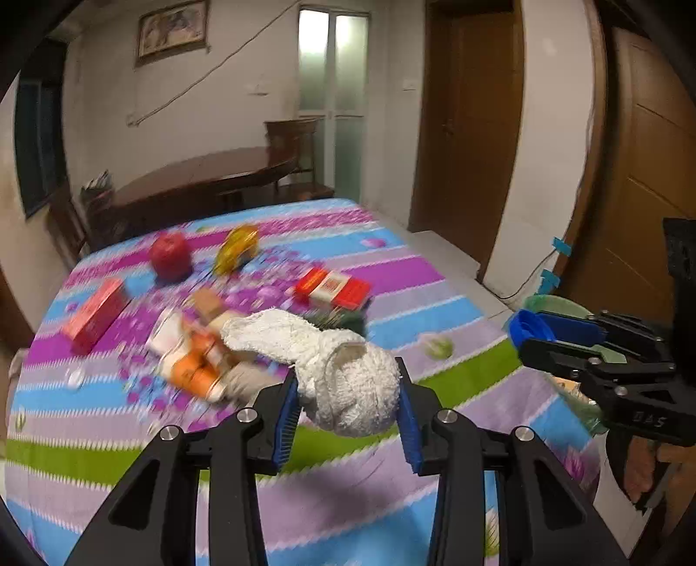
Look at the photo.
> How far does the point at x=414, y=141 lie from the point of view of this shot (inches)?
approx. 71.6in
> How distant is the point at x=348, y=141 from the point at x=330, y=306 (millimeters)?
approx. 2375mm
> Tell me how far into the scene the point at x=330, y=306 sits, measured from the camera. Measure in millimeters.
approx. 317mm
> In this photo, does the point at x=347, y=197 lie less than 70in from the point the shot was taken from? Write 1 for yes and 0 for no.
0
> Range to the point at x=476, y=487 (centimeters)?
approx. 4.7cm
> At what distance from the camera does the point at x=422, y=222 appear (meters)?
approx. 2.188m
